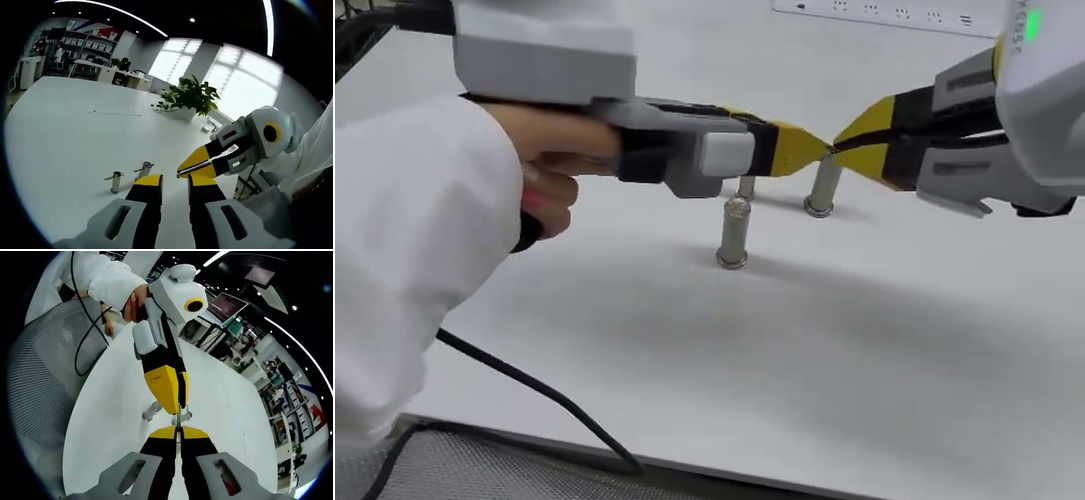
the surface at column 101, row 352 depth from viewpoint - 10.6 inches
3D dist the surface at column 259, row 387 to the surface at column 187, row 313 - 171.8 inches
point-to-point distance the surface at column 101, row 352–the surface at column 193, row 325 - 97.3 inches
